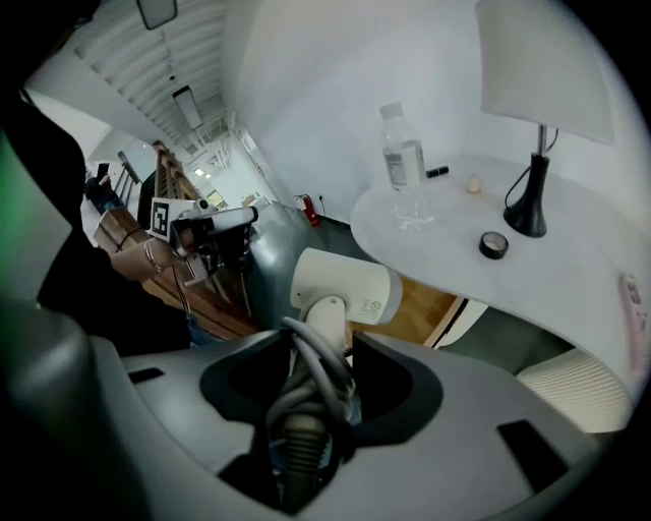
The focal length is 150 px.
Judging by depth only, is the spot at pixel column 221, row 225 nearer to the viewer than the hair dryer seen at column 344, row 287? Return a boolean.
false
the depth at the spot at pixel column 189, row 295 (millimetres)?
593 mm
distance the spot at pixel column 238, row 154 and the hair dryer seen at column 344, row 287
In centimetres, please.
513.1 cm
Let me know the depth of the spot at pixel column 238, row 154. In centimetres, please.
352.7 cm
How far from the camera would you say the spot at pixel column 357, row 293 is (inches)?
5.1 in
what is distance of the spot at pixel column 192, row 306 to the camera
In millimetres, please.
618 mm
